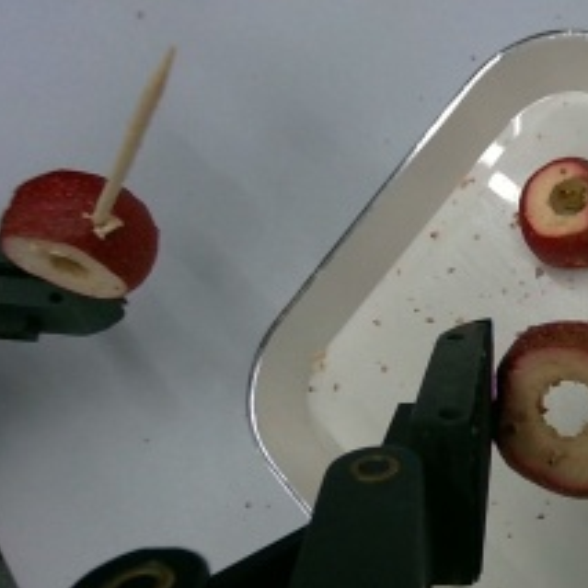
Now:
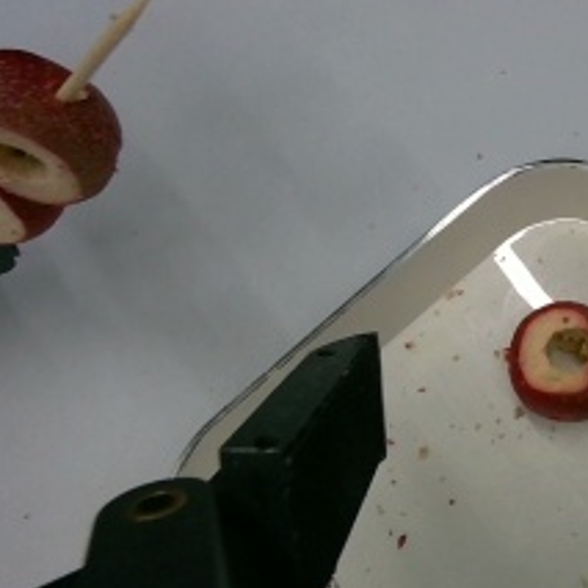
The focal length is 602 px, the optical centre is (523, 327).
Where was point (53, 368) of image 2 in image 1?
[144, 318]
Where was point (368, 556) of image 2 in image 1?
hidden
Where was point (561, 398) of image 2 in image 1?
[568, 240]
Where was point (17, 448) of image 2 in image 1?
[129, 387]
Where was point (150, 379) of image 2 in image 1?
[222, 311]
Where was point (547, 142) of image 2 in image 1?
[532, 29]
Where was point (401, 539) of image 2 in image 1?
hidden
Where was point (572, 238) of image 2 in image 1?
[566, 110]
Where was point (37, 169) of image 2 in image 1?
moved
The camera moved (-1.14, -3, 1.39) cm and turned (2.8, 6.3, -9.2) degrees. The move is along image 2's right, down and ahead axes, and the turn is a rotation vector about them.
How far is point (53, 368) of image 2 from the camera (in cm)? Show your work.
Same point in image 1: (144, 318)
Lens distortion: small
Corrected for the turn = (144, 318) rotated by (-2.8, -6.3, 9.2) degrees = (50, 277)
Shift in y = 277 − 368 = -91 px
Pixels from centre = 277 − 327 = -50 px
Depth = (focal length × move down − pixels from centre × move ahead) / shift = (602 × (-3) − (-50) × 1.39) / (-91) = (-1806 − (-69.5)) / (-91) = -1736.5 / (-91) = 19.1 cm
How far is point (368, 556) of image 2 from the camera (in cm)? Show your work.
Same point in image 1: hidden, so can't triangulate
Depth by eye ≈ 15.2 cm
